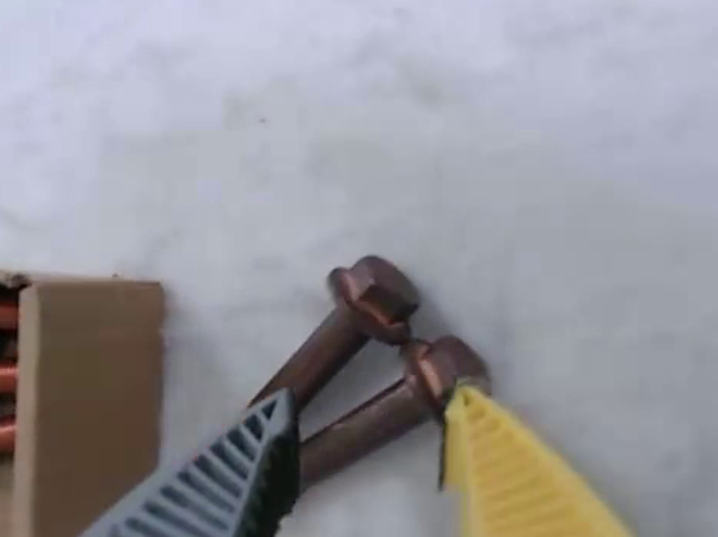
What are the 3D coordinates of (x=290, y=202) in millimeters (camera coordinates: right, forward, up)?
(-16, 160, 15)

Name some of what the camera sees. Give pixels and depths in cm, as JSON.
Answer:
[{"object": "cardboard box", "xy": [84, 369], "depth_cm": 14.9}]

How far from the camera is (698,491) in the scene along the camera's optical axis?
129mm

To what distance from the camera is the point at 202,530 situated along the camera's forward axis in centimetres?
9.1

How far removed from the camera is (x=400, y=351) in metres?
0.15

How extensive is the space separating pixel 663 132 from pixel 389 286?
0.06 meters

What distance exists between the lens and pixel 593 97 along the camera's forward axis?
0.13m

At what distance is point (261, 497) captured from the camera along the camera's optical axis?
100 mm

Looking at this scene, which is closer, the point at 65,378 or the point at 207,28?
the point at 65,378

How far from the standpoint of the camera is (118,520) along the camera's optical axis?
0.09m

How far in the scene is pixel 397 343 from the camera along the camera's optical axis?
14.4 centimetres

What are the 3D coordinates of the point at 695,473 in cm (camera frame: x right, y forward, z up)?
(6.2, 12.9, -3.8)

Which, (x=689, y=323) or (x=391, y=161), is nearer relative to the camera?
(x=689, y=323)

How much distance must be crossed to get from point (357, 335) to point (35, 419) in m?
0.07

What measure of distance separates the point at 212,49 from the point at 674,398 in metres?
0.13

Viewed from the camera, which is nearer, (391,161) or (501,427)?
(501,427)

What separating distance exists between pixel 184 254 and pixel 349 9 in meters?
0.07

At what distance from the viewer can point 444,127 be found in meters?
0.14
